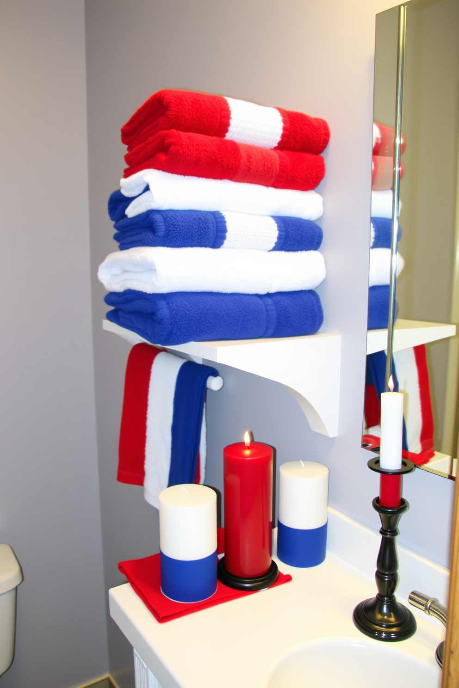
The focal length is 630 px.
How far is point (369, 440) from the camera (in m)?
0.966
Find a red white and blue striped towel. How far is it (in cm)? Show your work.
Location: (162, 421)
Edges: (157, 507), (165, 352)
Size in pixels = √((165 − 157)² + (507 − 352)²) = 155 px
Real size ≈ 30.6 cm
Distance = focal length × real size / size in pixels = 630 × 30.6 / 155 = 124.4 cm
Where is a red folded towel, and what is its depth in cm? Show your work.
Location: (224, 122)
Edges: (133, 113), (327, 132)
Size in pixels = √((327 − 133)² + (132 − 113)²) = 195 px
Real size ≈ 28.4 cm
Distance = focal length × real size / size in pixels = 630 × 28.4 / 195 = 91.8 cm
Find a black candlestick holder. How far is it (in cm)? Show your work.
Location: (387, 574)
Edges: (384, 640), (403, 459)
Size in pixels = √((403 − 384)² + (640 − 459)²) = 182 px
Real size ≈ 24.3 cm
Distance = focal length × real size / size in pixels = 630 × 24.3 / 182 = 84.1 cm
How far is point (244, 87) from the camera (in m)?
1.164
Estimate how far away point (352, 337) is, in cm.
99.8
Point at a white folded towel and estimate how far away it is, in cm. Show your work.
Location: (211, 271)
Edges: (100, 269), (325, 271)
Size in pixels = √((325 − 100)² + (271 − 269)²) = 225 px
Real size ≈ 33.4 cm
Distance = focal length × real size / size in pixels = 630 × 33.4 / 225 = 93.5 cm
